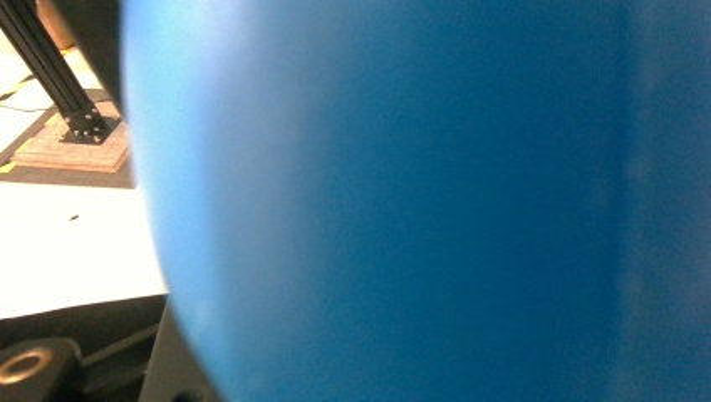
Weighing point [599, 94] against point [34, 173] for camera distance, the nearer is point [599, 94].
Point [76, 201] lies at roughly 60 centimetres from the camera.
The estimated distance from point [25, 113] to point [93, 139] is 18 centimetres.
